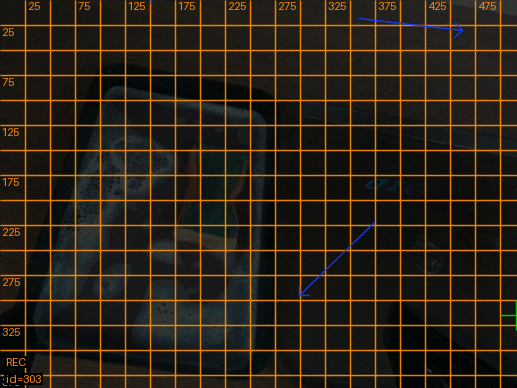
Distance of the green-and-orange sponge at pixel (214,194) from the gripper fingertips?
231 millimetres
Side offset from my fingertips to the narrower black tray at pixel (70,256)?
119 millimetres left
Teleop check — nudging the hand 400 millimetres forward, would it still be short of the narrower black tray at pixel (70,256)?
No
